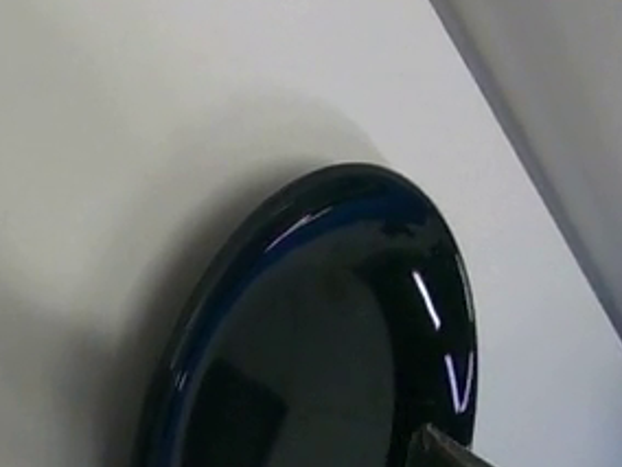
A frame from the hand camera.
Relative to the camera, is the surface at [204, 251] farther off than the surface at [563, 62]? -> Nope
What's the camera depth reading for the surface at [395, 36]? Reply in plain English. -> I'd say 26.3 cm.
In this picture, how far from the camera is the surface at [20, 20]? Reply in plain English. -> I'd say 15.6 cm.
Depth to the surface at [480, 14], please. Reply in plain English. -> I'd estimate 31.3 cm.
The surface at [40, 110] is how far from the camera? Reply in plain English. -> That's 16.0 cm.
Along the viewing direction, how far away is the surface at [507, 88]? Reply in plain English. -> It's 34.2 cm away.
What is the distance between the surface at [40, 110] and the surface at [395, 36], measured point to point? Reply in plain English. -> Roughly 13.1 cm.
